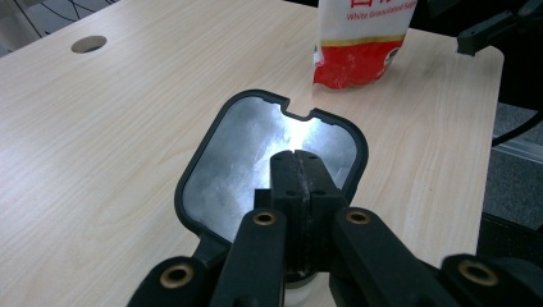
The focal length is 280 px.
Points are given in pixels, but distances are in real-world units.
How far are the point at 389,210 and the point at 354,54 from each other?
0.499ft

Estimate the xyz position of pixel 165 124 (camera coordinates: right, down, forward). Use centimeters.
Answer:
(-10.9, -3.0, 28.7)

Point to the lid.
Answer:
(245, 146)

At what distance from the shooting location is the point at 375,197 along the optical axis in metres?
0.228

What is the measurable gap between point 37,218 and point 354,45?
0.315 m

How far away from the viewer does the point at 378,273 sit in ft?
0.178

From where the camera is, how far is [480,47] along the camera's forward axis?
24.9cm

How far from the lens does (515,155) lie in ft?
3.434

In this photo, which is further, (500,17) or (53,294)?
(500,17)

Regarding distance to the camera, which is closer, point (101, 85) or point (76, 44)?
point (101, 85)

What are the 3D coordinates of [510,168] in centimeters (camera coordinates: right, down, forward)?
(88.5, 5.4, 102.3)

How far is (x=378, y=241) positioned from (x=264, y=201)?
4.1 centimetres

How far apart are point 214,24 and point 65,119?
9.37 inches

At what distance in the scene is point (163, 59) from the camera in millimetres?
363

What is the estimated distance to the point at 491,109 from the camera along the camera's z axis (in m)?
0.289

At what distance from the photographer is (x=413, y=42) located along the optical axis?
36.9 centimetres

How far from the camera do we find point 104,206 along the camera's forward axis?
0.757 ft

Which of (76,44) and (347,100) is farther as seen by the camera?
(76,44)
